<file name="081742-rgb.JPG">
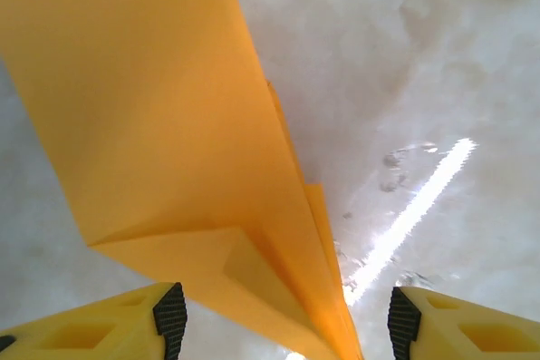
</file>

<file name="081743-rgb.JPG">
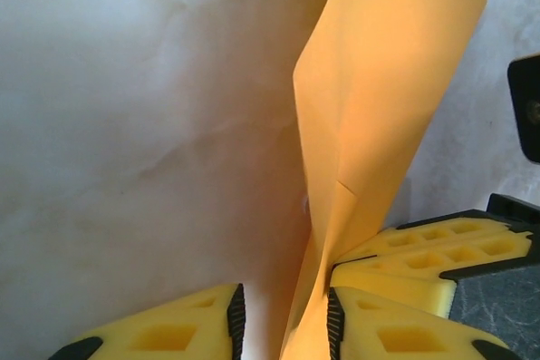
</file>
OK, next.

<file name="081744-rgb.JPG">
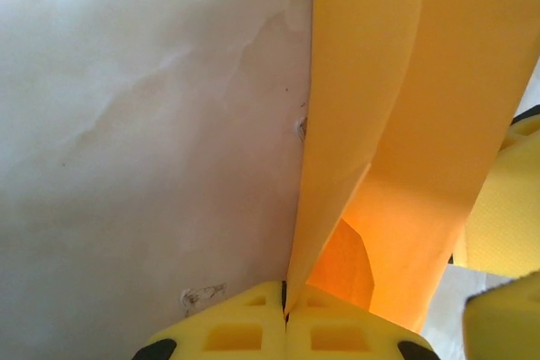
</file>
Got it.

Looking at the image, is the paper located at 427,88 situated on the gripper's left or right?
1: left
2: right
2: right
